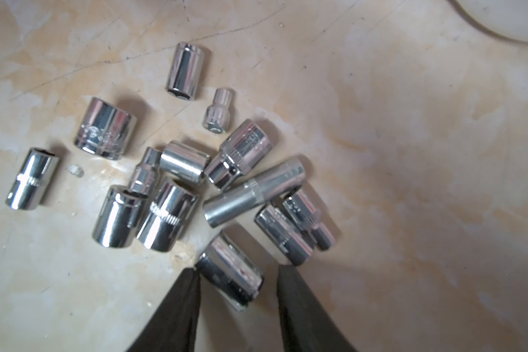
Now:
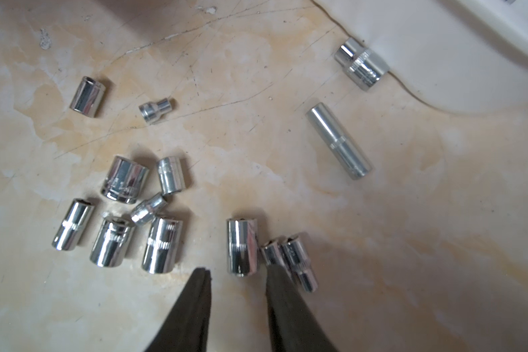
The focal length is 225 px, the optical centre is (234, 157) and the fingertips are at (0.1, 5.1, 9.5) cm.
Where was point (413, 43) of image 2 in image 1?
out of view
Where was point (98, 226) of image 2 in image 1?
[66, 183]
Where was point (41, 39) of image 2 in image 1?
out of view
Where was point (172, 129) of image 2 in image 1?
[155, 65]
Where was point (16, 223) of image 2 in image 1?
out of view
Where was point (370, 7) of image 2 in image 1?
out of view
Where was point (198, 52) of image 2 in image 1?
out of view
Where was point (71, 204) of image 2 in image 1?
[27, 154]
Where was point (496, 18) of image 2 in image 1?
out of view
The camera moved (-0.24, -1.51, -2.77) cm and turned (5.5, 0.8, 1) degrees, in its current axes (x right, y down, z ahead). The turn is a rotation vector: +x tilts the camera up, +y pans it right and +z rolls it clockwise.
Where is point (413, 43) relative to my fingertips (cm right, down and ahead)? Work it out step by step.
In image 1: out of view, so can't triangulate
Depth by eye ≈ 11.1 cm
Right of the camera ≈ 8.8 cm
Down from the camera ≈ -5.2 cm
From the fingertips = (right, down, depth) - fingertips = (8.8, -5.2, 11.1) - (0.1, 5.1, 9.5) = (8.7, -10.3, 1.6) cm
Between the fingers? no
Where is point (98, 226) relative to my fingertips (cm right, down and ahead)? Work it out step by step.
In image 1: (66, 183)
Lens distortion: small
Without the rotation = (66, 183) rotated by (-5.5, -0.8, -1) degrees = (59, 209)
Shift in x = 59 - 98 = -39 px
Pixels from centre = 59 - 234 = -175 px
Depth = (focal length × move right - pixels from centre × move ahead) / shift = (225 × (-0.24) - (-175) × (-2.77)) / (-39) = (-54 - 484.75) / (-39) = -538.75 / (-39) = 13.8 cm
Right of the camera ≈ -8.3 cm
Down from the camera ≈ 4.0 cm
From the fingertips = (right, down, depth) - fingertips = (-8.3, 4.0, 13.8) - (0.1, 5.1, 9.5) = (-8.4, -1.1, 4.3) cm
Between the fingers? no
